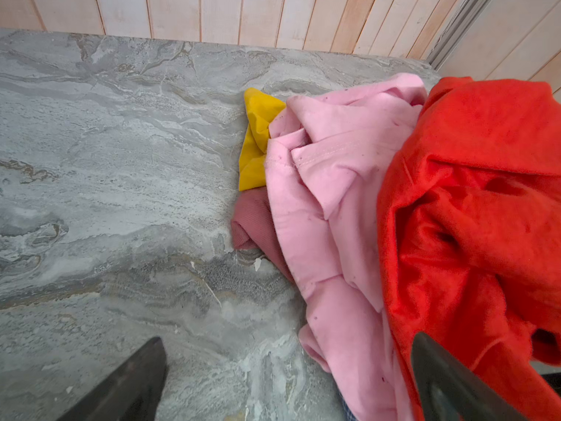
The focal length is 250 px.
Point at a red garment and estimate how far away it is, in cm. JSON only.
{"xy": [514, 256], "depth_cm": 12.7}
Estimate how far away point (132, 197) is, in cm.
25.0
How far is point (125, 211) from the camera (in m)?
0.24
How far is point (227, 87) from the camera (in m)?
0.37
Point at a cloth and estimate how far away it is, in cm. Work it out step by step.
Pixel: (337, 134)
Endpoints: (334, 379), (347, 89)
Apparent size = √((347 − 334)² + (379 − 89)²) = 290 px
Physical size ≈ 25.1 cm
Distance from the camera = focal length × physical size ÷ apparent size = 250 × 25.1 ÷ 290 = 21.6 cm
